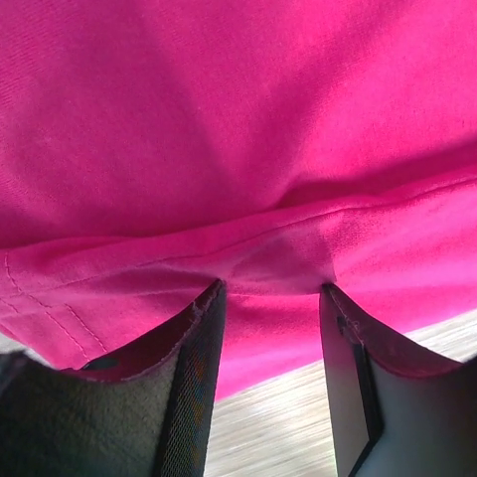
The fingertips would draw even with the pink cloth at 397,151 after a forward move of 2 cm.
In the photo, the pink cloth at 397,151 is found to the right of the gripper.
